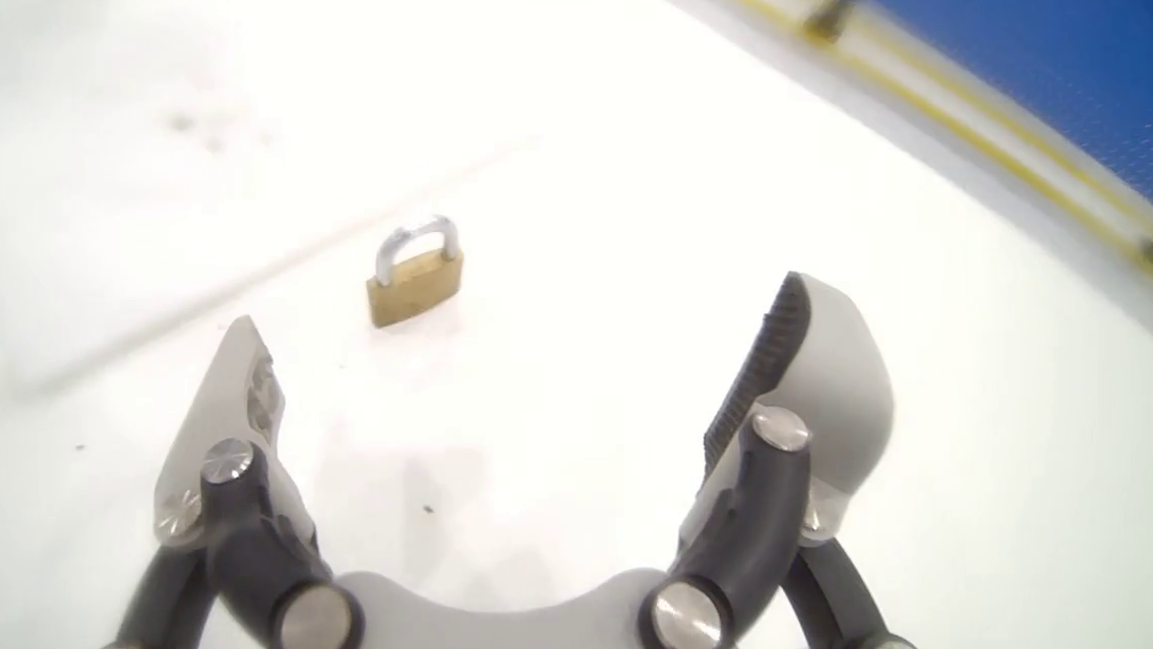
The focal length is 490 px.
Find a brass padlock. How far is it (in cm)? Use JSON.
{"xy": [407, 289], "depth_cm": 21.4}
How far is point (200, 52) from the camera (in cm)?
29.1
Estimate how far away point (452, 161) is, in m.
0.288
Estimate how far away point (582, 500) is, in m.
0.210
